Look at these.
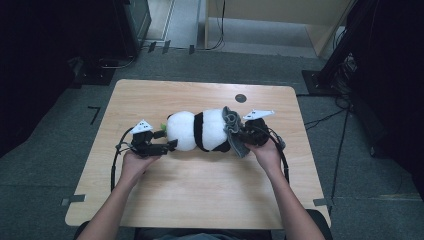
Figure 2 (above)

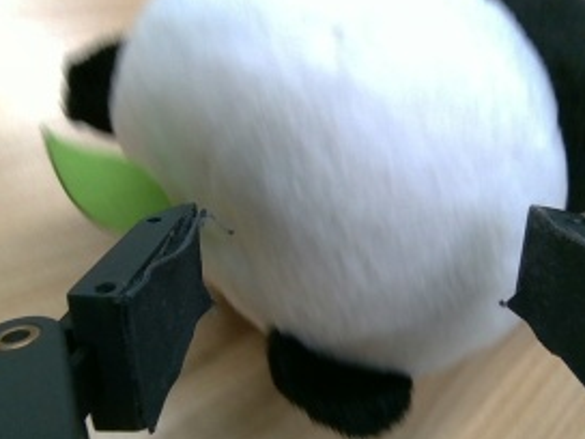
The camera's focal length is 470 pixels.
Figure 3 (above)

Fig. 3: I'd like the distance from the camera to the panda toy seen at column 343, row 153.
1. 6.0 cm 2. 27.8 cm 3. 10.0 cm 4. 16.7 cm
3
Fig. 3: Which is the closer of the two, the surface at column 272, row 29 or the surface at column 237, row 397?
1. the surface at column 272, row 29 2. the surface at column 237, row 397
1
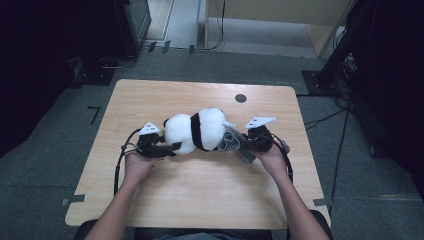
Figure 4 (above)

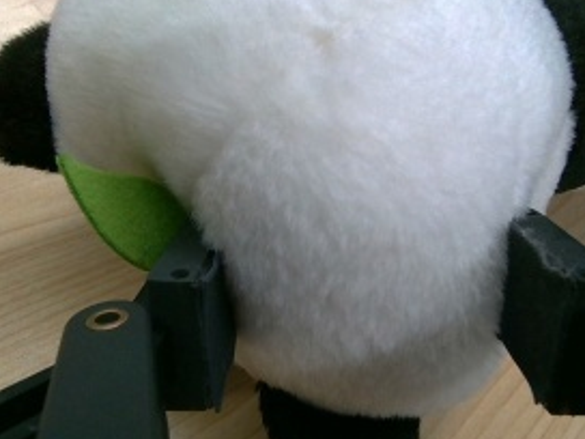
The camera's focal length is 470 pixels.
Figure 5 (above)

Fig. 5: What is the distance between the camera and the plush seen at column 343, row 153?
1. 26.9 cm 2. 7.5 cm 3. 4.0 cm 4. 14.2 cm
2
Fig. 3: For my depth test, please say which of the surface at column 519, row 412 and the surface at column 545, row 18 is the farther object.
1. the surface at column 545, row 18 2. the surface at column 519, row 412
2
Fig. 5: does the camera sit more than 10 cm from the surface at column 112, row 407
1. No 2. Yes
1
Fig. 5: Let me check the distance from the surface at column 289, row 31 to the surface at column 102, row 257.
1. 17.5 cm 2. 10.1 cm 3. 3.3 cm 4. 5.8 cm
2
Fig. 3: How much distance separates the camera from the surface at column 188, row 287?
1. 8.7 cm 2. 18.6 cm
1
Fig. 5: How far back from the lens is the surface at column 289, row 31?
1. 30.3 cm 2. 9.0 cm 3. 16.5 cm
2
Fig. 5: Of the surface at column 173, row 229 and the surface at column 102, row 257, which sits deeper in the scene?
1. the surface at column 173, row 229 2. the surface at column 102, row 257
2
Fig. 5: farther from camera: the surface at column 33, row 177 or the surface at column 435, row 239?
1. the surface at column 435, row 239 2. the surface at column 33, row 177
2
